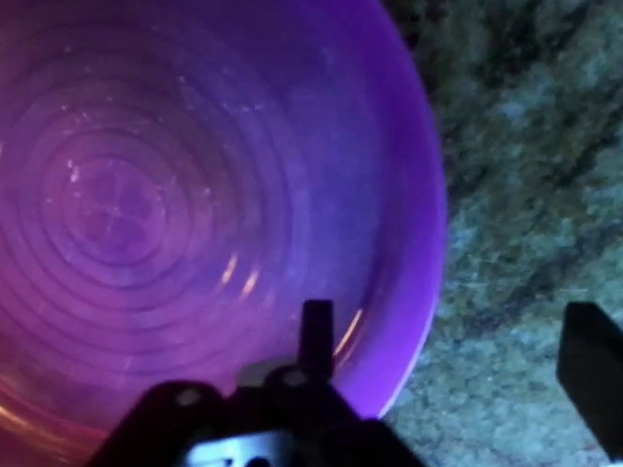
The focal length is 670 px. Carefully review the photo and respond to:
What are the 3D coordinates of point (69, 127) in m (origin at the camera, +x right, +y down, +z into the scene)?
(-0.069, -0.030, 0.196)

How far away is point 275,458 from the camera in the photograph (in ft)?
0.377

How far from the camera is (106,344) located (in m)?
0.214

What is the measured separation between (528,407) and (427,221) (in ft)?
0.225

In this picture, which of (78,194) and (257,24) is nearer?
(257,24)

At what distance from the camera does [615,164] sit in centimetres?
17.1

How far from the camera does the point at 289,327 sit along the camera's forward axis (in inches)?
7.84

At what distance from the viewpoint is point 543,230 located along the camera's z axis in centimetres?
17.8

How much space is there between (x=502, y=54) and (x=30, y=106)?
0.131m

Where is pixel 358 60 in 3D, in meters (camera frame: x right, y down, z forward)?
(0.012, -0.043, 0.169)

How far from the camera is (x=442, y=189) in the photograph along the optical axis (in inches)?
6.27

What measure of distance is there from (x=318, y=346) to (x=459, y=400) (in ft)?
0.242

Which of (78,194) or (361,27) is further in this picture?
(78,194)

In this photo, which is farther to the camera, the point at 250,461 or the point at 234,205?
the point at 234,205

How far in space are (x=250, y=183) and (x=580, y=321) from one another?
0.094 m

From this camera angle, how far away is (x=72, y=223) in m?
0.205

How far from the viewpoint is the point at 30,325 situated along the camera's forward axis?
0.709 ft
